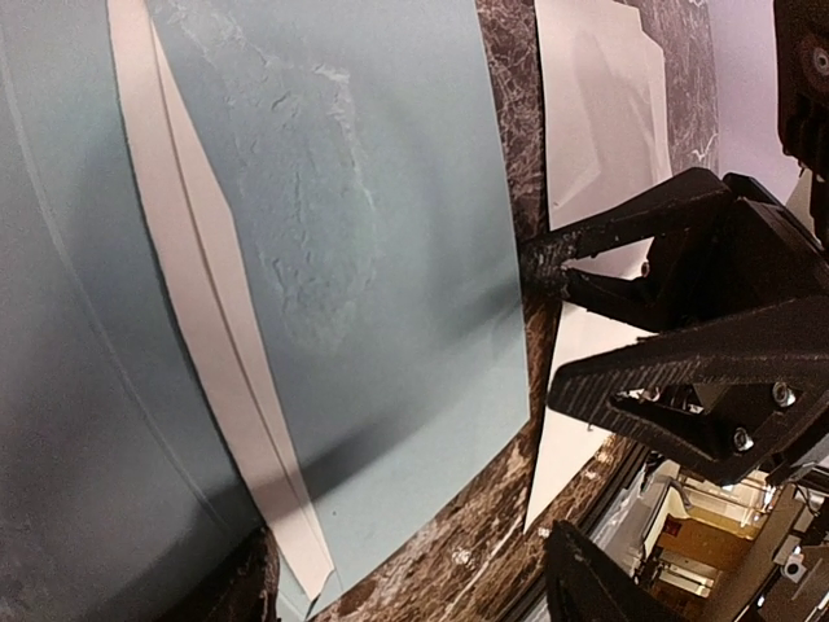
Prompt: Need to know: does aligning with the sheet near (x=602, y=68) require a leftward move of the jaws? Write 1 for yes and 0 for no.
Response: 0

Prompt: Tell me the along-axis distance from the gripper's tips to the sheet near (x=602, y=68). Give it in m. A rough figure will do.
Response: Around 0.13 metres.

